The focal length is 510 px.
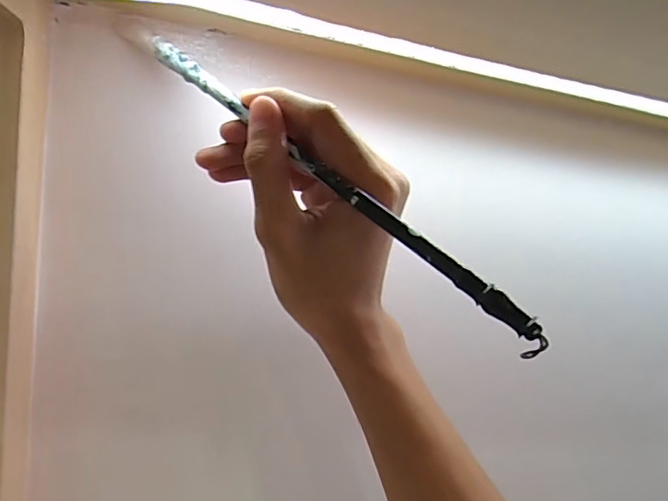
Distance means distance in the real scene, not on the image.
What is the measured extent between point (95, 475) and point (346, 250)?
0.771 ft

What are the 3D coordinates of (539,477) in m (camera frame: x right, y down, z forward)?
(0.521, 0.577, 1.285)

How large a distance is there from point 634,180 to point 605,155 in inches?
1.62

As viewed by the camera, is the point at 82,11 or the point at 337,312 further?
the point at 82,11

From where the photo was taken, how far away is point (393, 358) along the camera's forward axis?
268mm

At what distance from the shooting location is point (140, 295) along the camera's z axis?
1.058 feet

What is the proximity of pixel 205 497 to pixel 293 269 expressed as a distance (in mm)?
205

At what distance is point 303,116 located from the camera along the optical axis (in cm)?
23.2

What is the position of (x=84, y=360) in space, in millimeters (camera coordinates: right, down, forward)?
(-156, 69, 316)

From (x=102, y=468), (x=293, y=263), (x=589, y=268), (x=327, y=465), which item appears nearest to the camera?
(x=293, y=263)

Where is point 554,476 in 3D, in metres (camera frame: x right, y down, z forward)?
(0.548, 0.561, 1.256)

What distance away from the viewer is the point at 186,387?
33.4cm

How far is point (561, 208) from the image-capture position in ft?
1.914

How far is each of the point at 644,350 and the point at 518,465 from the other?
59.6 centimetres

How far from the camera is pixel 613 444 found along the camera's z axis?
43.28 inches

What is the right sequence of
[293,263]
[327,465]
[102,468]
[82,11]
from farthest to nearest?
[327,465]
[102,468]
[82,11]
[293,263]

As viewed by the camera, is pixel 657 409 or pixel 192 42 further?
pixel 657 409

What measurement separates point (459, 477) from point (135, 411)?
0.206 m

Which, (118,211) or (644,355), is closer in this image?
(118,211)

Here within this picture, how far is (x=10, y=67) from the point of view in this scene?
24.1cm

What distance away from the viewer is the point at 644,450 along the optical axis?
104.9cm

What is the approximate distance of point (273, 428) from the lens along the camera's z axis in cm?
35.2
